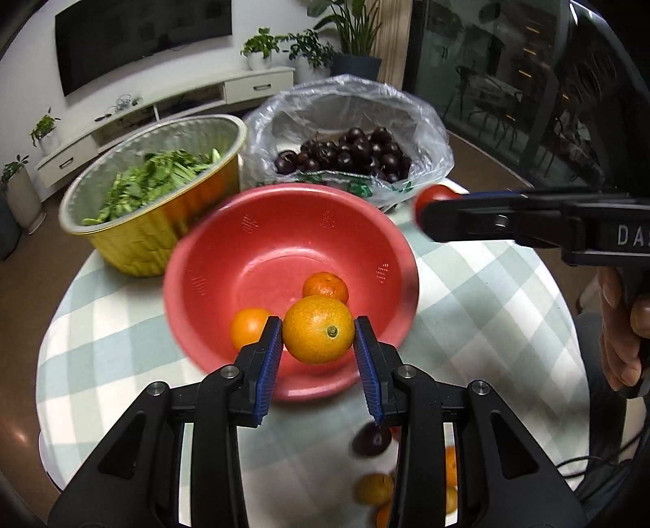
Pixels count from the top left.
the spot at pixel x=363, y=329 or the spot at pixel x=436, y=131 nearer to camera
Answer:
the spot at pixel x=363, y=329
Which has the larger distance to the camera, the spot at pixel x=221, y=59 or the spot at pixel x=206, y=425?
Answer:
the spot at pixel x=221, y=59
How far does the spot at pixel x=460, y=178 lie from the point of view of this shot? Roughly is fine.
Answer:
51 inches
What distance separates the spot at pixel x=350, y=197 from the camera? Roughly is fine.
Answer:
9 inches
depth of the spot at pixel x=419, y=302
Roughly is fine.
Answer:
9 inches
